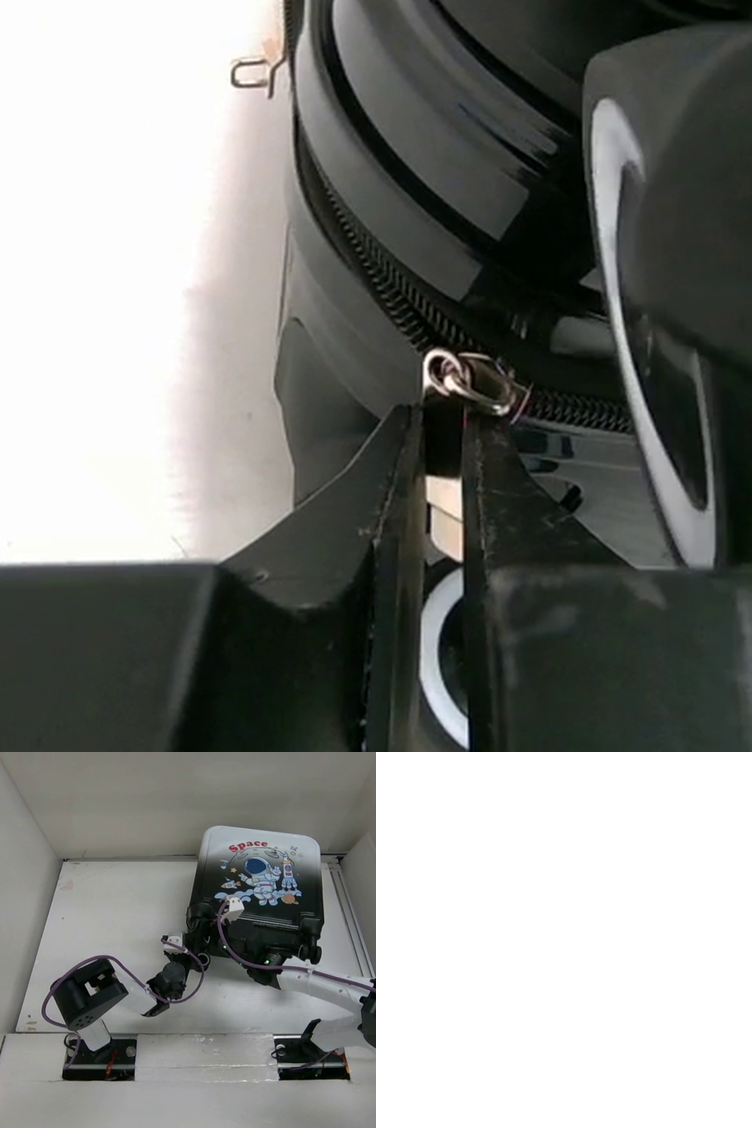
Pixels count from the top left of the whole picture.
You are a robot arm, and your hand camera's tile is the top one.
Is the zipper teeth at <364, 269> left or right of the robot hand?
left
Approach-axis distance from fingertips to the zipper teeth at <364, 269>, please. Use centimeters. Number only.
2.7
